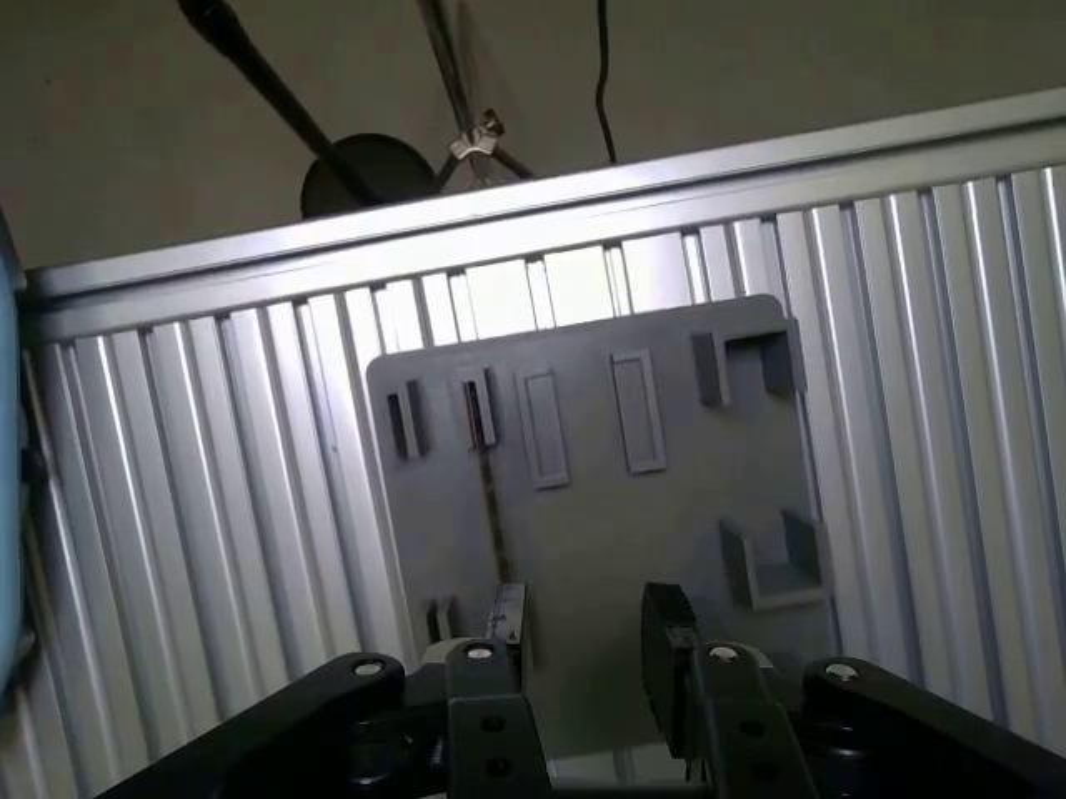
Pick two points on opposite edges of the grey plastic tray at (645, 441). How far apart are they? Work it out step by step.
Actual span ≈ 21.4 cm
Edges: (577, 326), (645, 740)
Apparent span = sqrt((645 - 577)^2 + (740 - 326)^2) = 420 px
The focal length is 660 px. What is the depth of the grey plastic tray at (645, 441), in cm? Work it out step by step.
Distance = focal length * actual span / apparent span = 660 * 21.4 / 420 = 33.6 cm
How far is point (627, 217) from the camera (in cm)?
32.7
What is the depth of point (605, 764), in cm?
34.0
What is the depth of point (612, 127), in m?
1.08
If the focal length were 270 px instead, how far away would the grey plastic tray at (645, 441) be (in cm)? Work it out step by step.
Distance = focal length * actual span / apparent span = 270 * 21.4 / 420 = 13.8 cm
